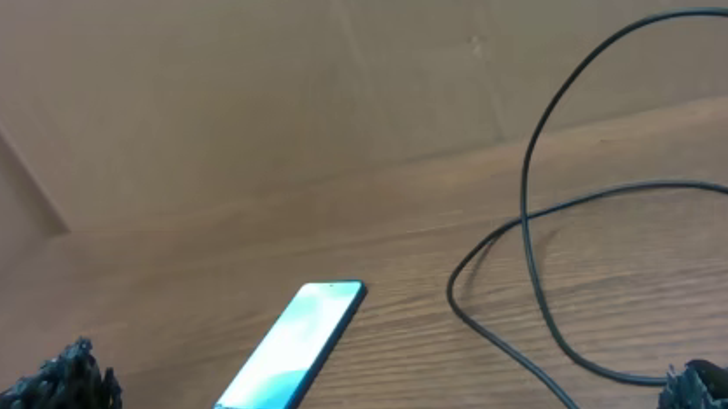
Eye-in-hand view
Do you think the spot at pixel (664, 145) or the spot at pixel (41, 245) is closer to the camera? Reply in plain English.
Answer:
The spot at pixel (664, 145) is nearer.
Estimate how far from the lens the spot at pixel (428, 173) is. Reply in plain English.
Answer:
It's roughly 26.2 in from the lens.
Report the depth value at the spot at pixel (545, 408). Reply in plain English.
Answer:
The depth is 13.4 in.
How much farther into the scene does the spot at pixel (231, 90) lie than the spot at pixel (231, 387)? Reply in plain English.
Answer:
11.2 in, approximately.
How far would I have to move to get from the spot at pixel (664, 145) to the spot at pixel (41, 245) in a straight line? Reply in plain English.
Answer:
That's roughly 41.0 in.
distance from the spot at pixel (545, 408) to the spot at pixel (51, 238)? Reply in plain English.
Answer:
Just about 39.7 in.
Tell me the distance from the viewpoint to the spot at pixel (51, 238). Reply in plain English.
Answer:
I'd estimate 42.5 in.
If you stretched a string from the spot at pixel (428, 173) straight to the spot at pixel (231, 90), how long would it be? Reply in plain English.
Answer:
Roughly 11.5 in.
